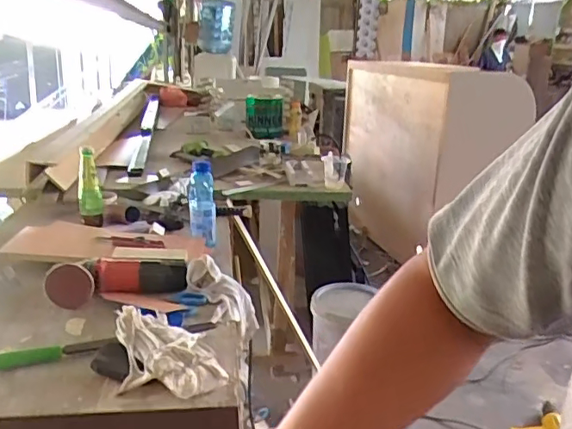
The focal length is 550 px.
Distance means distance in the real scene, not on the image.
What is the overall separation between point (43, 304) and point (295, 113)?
1.893 meters

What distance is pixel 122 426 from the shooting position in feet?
1.897

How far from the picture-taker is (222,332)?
0.970 metres

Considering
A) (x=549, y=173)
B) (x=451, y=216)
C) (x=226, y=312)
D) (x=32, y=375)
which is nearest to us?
(x=549, y=173)

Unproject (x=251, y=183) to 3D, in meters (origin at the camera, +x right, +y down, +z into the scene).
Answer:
(-0.110, -0.096, 1.737)

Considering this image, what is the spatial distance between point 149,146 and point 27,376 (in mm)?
1648

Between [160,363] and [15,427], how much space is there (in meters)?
0.246

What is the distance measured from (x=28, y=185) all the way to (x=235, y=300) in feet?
2.900

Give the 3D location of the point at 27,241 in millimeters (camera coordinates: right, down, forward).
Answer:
(-552, 58, 1179)

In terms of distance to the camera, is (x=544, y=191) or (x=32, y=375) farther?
(x=32, y=375)

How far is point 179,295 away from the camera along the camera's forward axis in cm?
107.2

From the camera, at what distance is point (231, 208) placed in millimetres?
1598

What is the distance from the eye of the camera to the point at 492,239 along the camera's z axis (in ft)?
1.074

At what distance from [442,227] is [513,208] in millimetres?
68

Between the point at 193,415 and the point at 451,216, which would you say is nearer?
the point at 451,216

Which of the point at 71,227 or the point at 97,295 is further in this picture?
the point at 71,227

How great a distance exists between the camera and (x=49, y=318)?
0.989 m

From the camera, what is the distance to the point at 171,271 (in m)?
1.107

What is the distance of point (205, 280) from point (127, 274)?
15.3 centimetres

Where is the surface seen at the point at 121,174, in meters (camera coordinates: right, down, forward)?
(-0.536, -0.130, 1.797)

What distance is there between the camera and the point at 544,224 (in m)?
0.302

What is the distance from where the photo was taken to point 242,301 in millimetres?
1129

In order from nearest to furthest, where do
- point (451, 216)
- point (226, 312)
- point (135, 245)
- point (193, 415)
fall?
point (451, 216) < point (193, 415) < point (226, 312) < point (135, 245)
